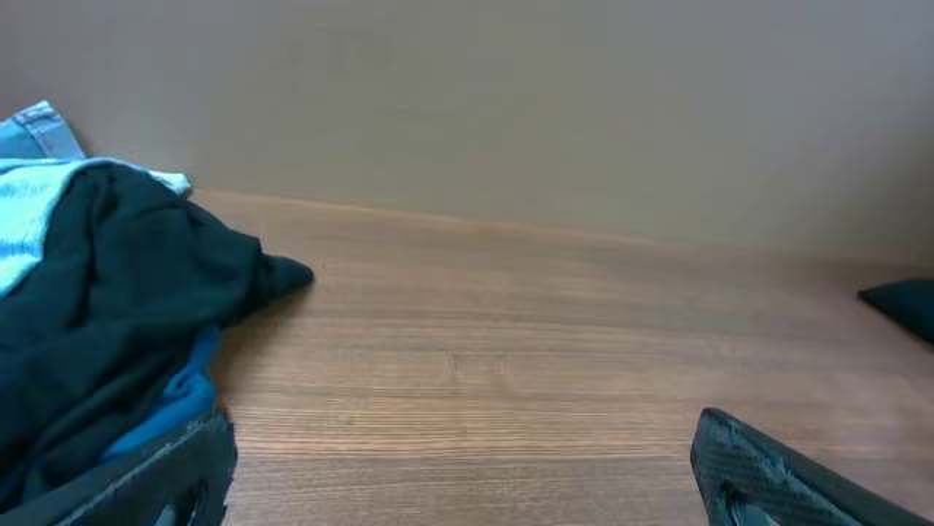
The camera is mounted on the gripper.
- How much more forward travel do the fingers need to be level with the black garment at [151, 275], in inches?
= 7.6
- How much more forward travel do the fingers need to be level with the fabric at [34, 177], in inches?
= 9.6
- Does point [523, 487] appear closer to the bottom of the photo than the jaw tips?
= yes
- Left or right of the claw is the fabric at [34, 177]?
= left
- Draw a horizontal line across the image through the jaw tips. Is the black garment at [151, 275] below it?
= no
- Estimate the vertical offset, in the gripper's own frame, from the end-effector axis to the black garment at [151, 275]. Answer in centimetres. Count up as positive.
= -6.6
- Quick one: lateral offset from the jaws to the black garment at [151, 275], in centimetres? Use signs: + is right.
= -20.1
